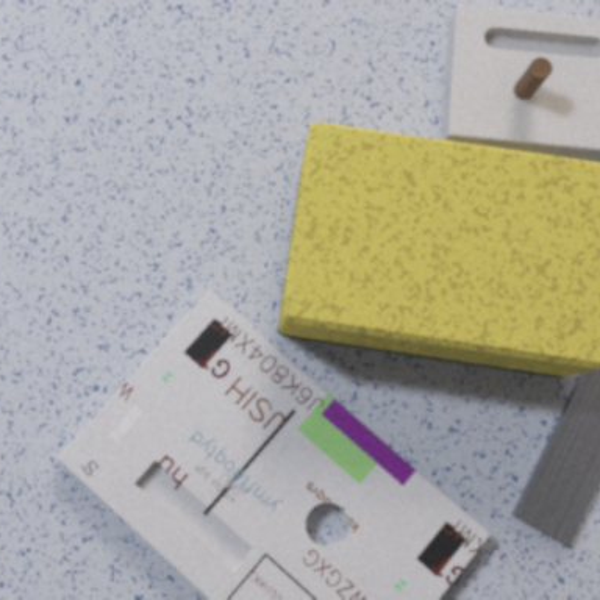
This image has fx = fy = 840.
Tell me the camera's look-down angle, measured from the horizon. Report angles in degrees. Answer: 79
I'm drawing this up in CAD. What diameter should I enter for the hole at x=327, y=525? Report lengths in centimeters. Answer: 1.5
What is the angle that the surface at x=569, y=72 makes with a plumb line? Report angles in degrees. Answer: 90
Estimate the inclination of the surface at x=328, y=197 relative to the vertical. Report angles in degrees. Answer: 90
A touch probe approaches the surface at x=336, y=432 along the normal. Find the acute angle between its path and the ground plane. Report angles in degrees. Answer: 90
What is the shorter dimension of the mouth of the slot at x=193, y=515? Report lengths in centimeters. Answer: 1.1
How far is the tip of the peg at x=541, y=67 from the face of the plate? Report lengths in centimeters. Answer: 1.9
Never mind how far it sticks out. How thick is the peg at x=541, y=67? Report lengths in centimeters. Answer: 0.8
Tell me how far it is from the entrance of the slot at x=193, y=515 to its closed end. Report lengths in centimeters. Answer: 0.4
